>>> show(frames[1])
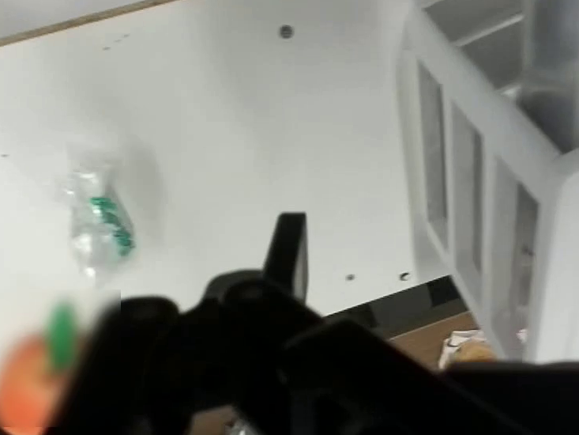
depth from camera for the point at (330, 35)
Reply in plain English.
Somewhere near 0.333 meters.
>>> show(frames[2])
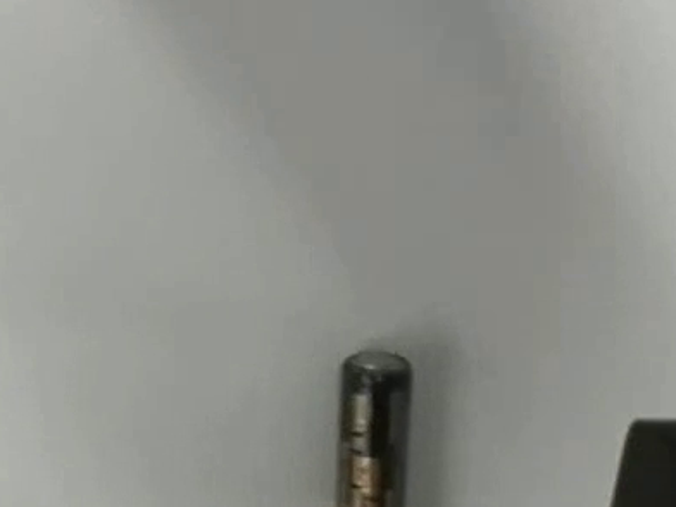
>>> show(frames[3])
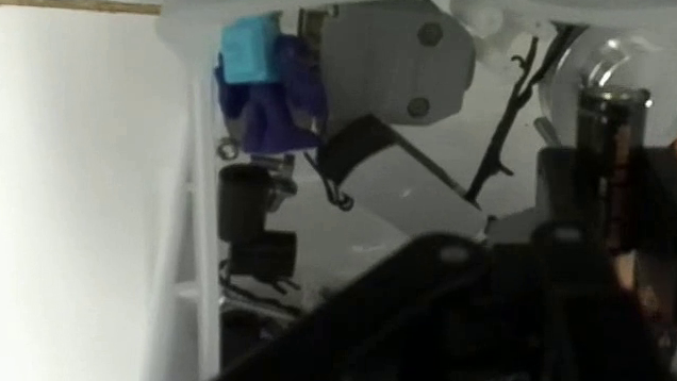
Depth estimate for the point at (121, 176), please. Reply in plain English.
Estimated at 0.322 meters.
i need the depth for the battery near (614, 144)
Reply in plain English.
The depth is 0.149 meters.
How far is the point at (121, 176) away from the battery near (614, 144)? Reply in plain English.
Just about 0.221 meters.
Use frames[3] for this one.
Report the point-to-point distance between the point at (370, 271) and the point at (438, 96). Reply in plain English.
Around 0.068 meters.
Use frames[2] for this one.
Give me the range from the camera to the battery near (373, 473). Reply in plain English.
Its depth is about 0.265 meters.
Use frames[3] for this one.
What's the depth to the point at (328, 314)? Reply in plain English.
I'd say 0.107 meters.
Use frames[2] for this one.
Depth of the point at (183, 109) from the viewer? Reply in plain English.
Depth: 0.250 meters.
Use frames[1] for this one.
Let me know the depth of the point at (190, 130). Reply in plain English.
Around 0.360 meters.
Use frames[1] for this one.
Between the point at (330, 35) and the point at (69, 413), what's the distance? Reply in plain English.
Just about 0.285 meters.
